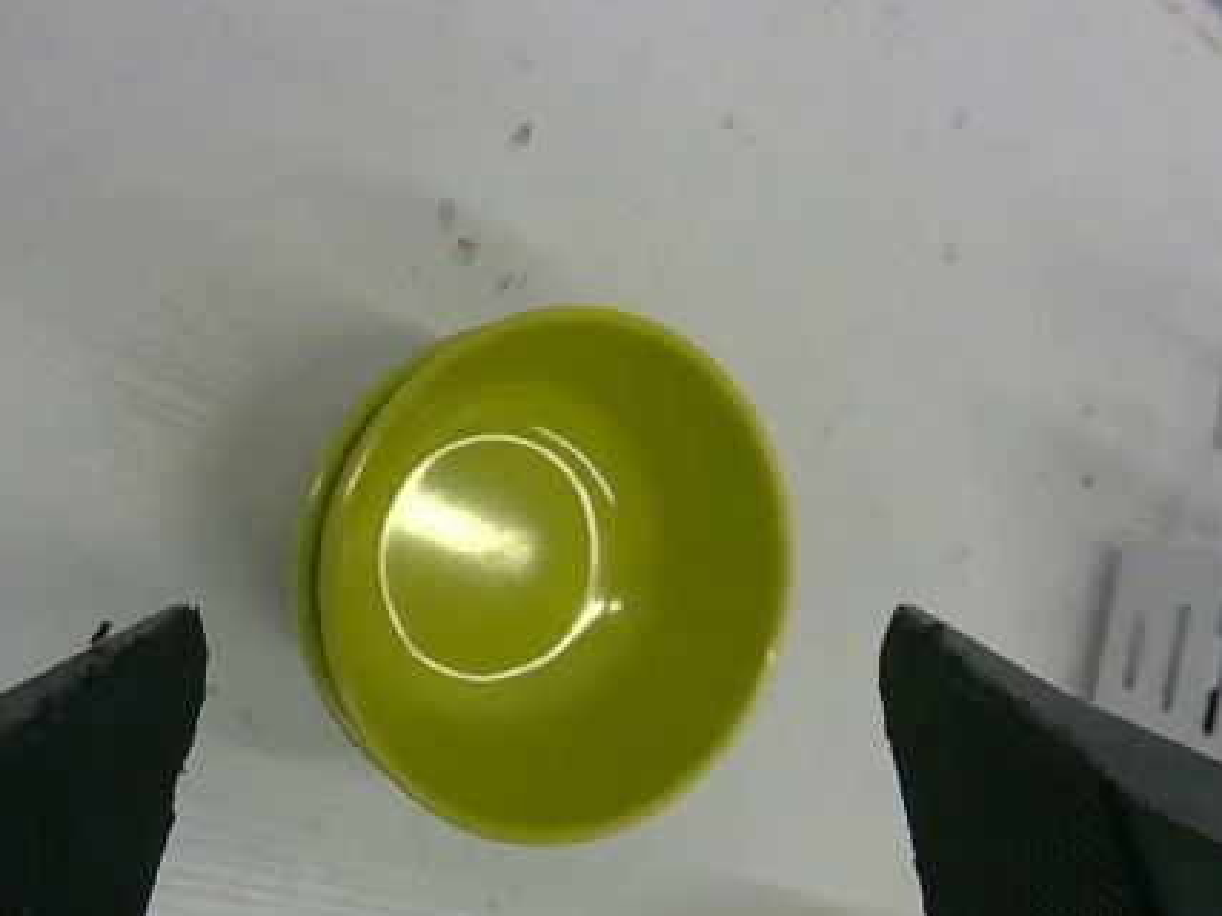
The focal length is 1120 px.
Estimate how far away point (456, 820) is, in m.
0.232
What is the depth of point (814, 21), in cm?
35.8
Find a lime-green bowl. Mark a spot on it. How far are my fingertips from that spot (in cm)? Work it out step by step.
Where the fingertips would meet: at (528, 688), depth ~ 14.8 cm
Lime-green bowl: at (556, 522), depth ~ 28.6 cm
Ahead = object depth - fingertip depth = 28.6 - 14.8 = 13.8 cm
Right of the fingertips ~ 0.0 cm
Down from the fingertips ~ -2.0 cm
Straight-line distance = sqrt(ahead**2 + right**2 + down**2) = sqrt(13.8**2 + 0.0**2 + (-2.0)**2) = 13.9 cm
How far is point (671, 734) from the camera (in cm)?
26.3
